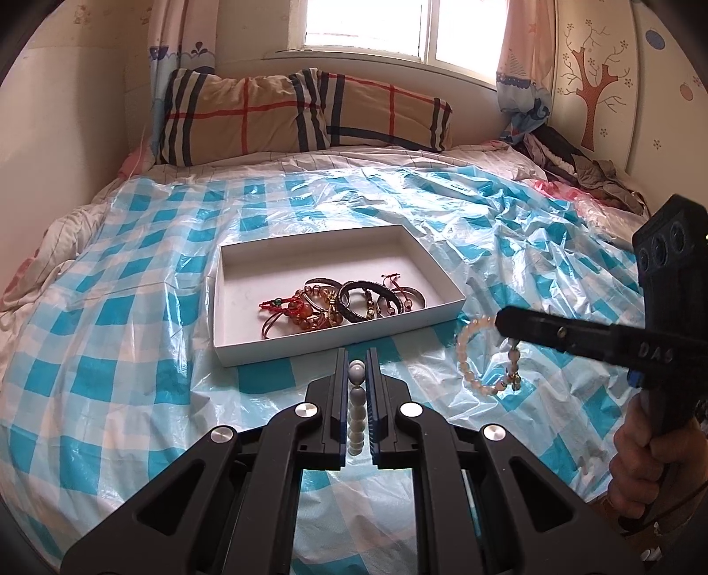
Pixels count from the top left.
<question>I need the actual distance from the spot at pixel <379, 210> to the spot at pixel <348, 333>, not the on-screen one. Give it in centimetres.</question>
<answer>34.2 centimetres</answer>
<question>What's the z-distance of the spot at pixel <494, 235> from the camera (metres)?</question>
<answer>0.457 metres</answer>
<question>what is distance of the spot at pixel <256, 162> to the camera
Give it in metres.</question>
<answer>0.824 metres</answer>
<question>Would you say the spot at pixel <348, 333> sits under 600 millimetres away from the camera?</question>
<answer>Yes</answer>
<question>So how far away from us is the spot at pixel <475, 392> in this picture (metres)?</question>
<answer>0.236 metres</answer>
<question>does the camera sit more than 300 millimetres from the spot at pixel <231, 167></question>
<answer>Yes</answer>
